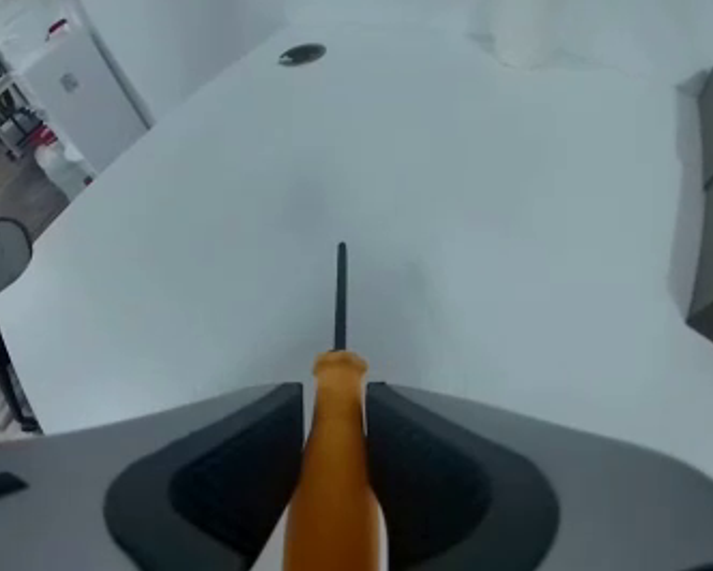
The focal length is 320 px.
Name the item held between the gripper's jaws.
an orange-handled screwdriver
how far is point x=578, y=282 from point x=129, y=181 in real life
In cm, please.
42.1 cm
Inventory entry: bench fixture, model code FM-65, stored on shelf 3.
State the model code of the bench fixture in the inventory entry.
FM-65
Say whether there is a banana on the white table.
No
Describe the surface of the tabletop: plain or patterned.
plain white
